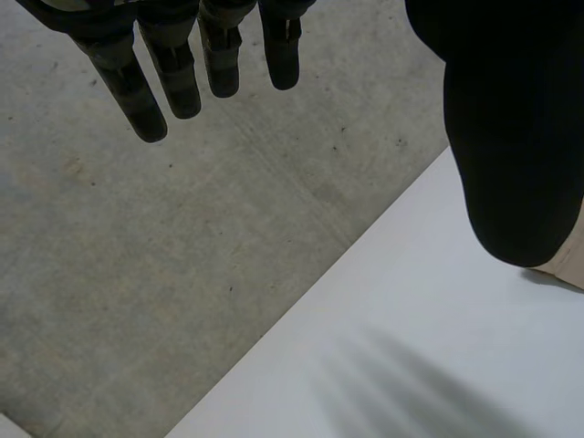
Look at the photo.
At what distance from the camera does the spot at pixel x=380, y=15 appear? Tell me briefly.

The camera depth at the spot at pixel x=380, y=15 is 67.7cm.

Which has more distance from the camera: the spot at pixel x=555, y=365 or the spot at pixel x=172, y=213? Answer in a sentence.

Of the spot at pixel x=172, y=213 and the spot at pixel x=555, y=365, the one with the larger depth is the spot at pixel x=172, y=213.

Tell me if the spot at pixel x=350, y=91 is beyond 150cm from the camera. Reply YES or NO.

NO

Distance from the spot at pixel x=531, y=400 to the spot at pixel x=199, y=359? Answer in a sentence.

Measured point to point, the spot at pixel x=199, y=359 and the spot at pixel x=531, y=400 are 50.6cm apart.

What is the true 3D distance from the spot at pixel x=359, y=317 to the spot at pixel x=380, y=15? Answer in a sentence.

The spot at pixel x=380, y=15 lies at a distance from the spot at pixel x=359, y=317 of about 56.9cm.

Quick one: the spot at pixel x=359, y=317 nearer the lens than the spot at pixel x=531, y=400? Reply YES or NO.

NO

Between the spot at pixel x=555, y=365 and the spot at pixel x=350, y=91, how far is it? Answer in a sentence.

The 3D distance between the spot at pixel x=350, y=91 and the spot at pixel x=555, y=365 comes to 55.4cm.

